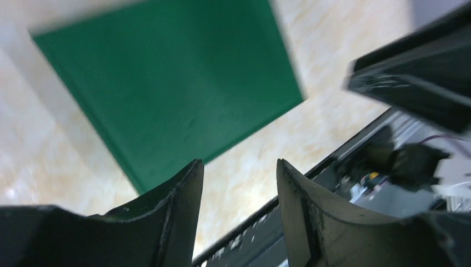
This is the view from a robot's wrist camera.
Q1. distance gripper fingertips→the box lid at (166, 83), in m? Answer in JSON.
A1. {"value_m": 0.128}

